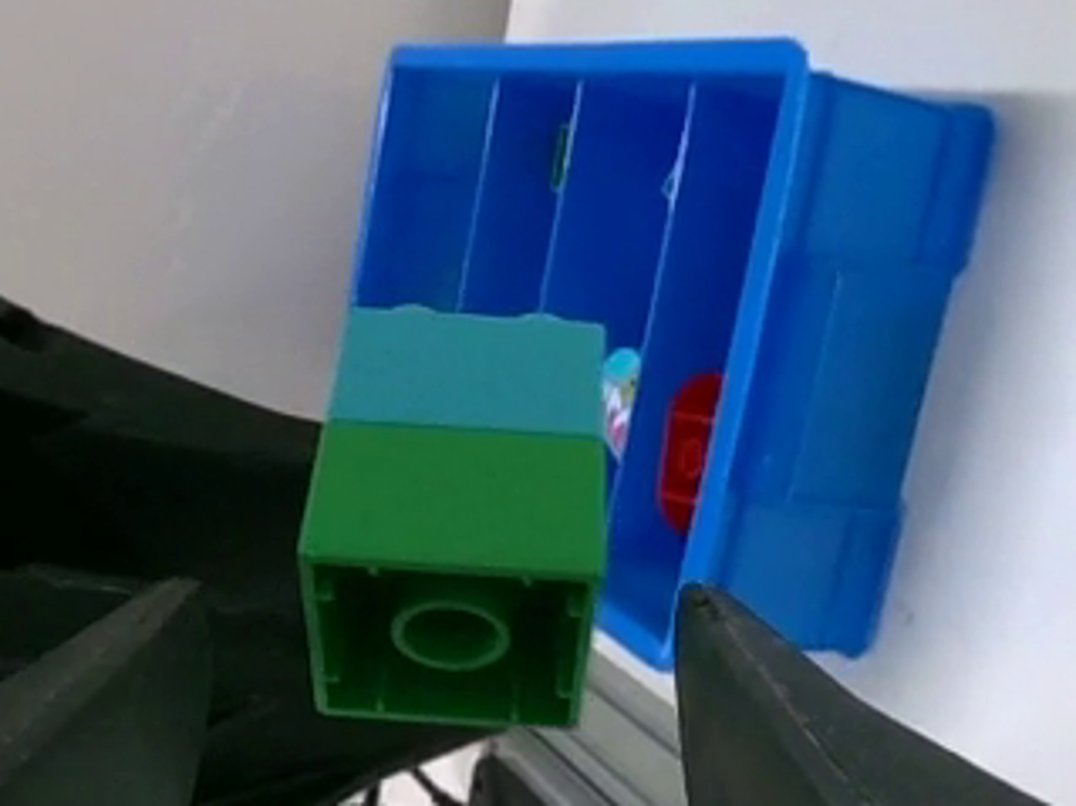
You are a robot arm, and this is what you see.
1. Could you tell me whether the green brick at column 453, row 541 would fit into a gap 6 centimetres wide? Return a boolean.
true
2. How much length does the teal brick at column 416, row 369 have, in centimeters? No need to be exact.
3 centimetres
